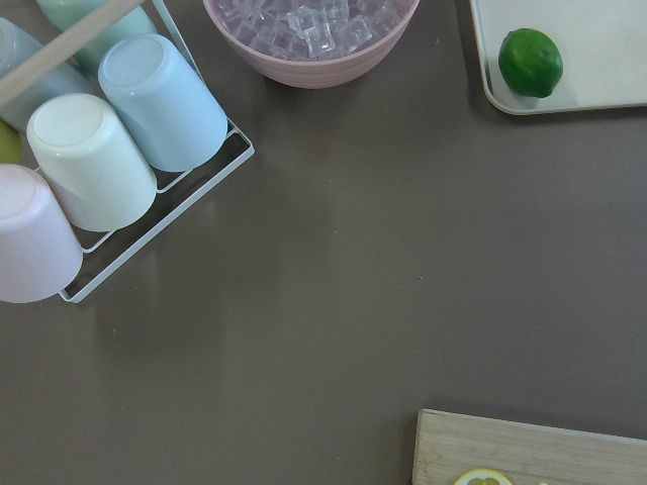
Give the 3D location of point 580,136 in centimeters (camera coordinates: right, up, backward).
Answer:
(25.4, 10.7, -46.5)

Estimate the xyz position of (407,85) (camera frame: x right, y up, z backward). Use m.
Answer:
(0.086, 0.165, -0.484)

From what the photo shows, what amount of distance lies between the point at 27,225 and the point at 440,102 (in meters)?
0.379

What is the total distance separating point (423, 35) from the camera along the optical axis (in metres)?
0.497

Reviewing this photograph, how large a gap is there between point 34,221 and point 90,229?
5.1 centimetres

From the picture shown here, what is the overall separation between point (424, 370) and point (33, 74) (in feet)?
1.217

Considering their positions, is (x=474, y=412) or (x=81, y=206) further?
(x=474, y=412)

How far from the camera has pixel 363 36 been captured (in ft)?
1.363

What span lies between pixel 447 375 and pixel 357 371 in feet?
0.260

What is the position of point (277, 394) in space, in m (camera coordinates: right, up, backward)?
(-0.041, -0.132, -0.415)

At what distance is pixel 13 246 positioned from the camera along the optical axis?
293mm

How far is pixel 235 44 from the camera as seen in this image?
39.7 centimetres

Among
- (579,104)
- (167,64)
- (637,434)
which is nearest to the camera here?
(167,64)

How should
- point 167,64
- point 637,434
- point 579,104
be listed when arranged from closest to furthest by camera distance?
point 167,64, point 637,434, point 579,104

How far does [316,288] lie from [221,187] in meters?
0.138

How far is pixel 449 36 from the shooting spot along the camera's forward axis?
0.496m

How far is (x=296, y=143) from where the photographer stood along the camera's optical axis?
47.2 cm

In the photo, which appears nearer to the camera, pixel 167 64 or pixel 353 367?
pixel 167 64

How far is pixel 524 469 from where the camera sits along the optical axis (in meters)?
0.371

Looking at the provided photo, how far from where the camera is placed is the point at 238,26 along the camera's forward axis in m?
0.420

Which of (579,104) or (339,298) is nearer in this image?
(339,298)

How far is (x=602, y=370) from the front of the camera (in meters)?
0.412

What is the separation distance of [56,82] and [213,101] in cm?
11.4
